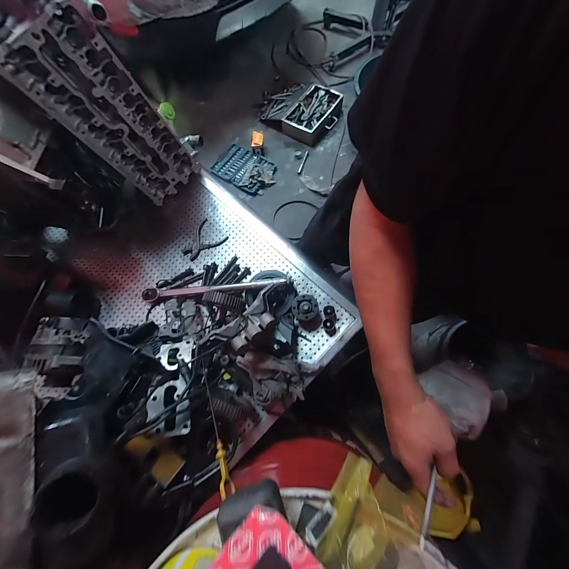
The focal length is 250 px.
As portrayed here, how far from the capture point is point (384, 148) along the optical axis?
8.93 inches

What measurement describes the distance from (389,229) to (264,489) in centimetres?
36.2

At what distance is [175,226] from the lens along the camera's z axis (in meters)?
0.843

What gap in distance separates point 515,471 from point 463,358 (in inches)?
19.85

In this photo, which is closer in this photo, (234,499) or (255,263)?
(234,499)

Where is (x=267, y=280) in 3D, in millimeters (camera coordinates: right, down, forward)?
(-49, -12, 686)

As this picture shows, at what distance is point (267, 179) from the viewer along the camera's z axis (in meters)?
1.671

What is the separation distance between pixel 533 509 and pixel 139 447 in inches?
57.38

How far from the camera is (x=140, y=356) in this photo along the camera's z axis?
0.550 metres

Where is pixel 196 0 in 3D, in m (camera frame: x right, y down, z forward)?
(-0.473, -1.528, 1.322)

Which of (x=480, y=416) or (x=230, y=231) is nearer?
(x=480, y=416)

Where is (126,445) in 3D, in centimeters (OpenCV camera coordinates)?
(-28.1, 28.7, 43.9)

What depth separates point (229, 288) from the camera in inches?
27.55

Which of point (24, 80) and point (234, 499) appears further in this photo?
point (24, 80)

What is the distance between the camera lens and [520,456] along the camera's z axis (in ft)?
3.508

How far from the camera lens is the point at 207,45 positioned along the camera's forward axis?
164.1 centimetres

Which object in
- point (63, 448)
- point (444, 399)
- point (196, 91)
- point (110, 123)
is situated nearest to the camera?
point (444, 399)

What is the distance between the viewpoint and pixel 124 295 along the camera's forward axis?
772mm

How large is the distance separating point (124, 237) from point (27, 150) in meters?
0.306

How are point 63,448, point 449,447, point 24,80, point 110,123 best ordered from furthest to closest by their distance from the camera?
point 110,123 → point 24,80 → point 63,448 → point 449,447

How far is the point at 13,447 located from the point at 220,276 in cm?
51.9

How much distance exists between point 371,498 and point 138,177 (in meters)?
0.952

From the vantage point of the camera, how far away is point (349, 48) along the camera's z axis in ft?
6.322
